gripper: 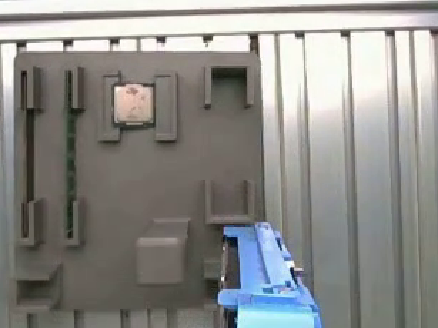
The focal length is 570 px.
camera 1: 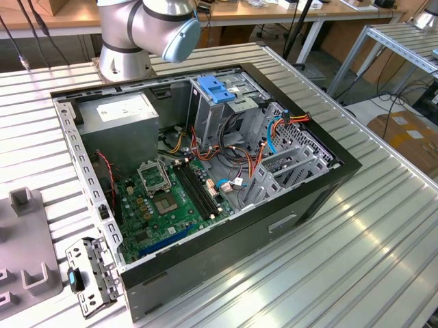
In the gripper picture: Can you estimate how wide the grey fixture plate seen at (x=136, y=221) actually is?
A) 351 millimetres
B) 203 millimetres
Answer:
B
